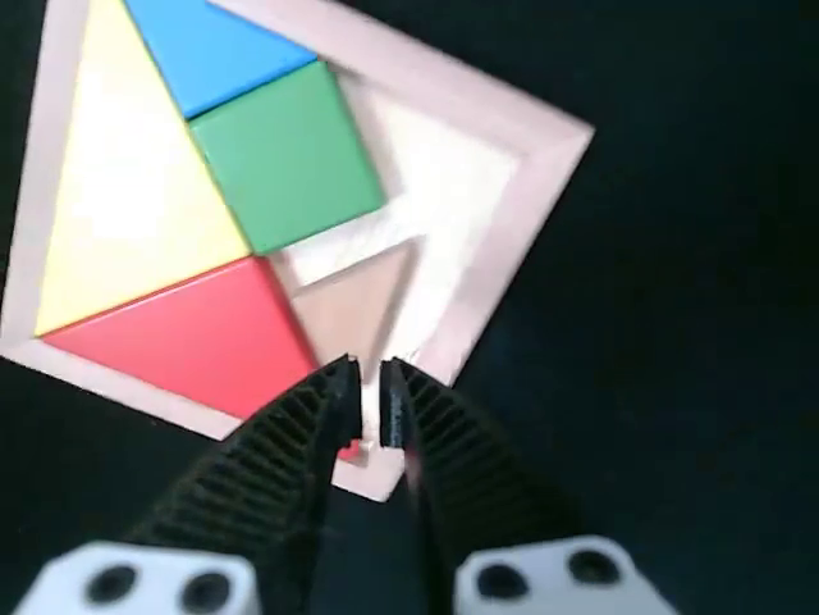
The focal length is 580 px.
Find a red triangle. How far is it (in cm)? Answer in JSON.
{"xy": [193, 338], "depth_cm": 16.0}
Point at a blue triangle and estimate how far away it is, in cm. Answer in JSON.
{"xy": [211, 53], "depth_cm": 13.0}
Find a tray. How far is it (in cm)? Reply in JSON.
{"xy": [538, 154], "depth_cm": 13.8}
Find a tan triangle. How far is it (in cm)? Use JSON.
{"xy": [352, 301], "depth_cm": 15.9}
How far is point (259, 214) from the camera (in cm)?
14.3
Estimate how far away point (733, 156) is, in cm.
14.2
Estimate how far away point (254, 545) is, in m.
0.079
